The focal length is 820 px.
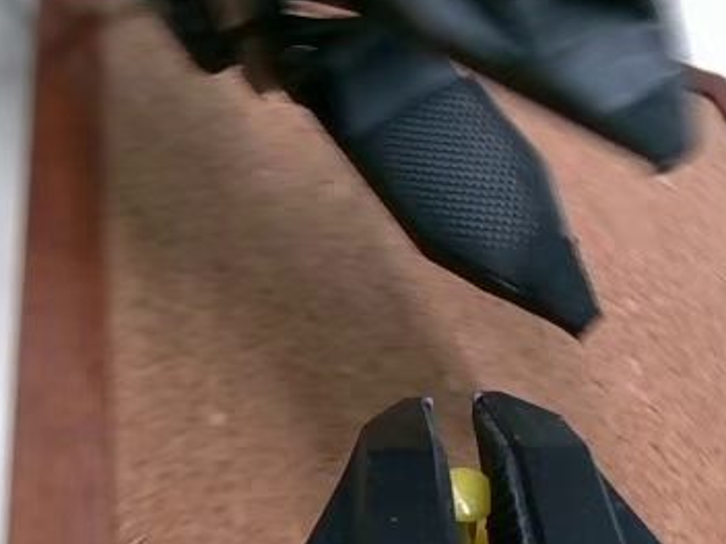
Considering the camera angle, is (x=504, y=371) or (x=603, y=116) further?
(x=504, y=371)

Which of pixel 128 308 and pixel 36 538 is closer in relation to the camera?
pixel 36 538

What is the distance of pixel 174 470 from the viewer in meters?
0.151

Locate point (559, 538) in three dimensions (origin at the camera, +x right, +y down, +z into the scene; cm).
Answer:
(1.6, 2.2, 6.6)

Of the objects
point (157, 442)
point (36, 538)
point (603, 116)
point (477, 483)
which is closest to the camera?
point (477, 483)

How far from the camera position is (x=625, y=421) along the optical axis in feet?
0.673

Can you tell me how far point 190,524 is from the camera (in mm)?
146

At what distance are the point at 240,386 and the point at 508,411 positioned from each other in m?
0.088

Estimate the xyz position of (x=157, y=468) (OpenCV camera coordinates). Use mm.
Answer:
(-38, 37, 151)

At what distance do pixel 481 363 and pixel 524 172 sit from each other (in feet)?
0.194

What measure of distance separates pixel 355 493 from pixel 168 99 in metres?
0.168

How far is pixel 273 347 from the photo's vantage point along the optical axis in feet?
0.589

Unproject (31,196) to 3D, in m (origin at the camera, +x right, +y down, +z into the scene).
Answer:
(-0.075, -0.017, 0.188)

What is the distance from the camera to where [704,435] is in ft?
0.699

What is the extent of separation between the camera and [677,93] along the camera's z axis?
112mm

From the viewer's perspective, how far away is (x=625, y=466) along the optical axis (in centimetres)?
19.5

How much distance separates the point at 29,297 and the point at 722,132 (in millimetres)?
287

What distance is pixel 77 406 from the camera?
0.153 m

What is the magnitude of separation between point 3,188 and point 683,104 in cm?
15.9

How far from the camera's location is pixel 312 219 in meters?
0.211

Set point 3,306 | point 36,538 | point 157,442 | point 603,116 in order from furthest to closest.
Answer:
point 3,306 > point 157,442 > point 36,538 > point 603,116

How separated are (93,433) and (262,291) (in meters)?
0.054

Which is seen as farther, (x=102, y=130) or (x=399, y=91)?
(x=102, y=130)
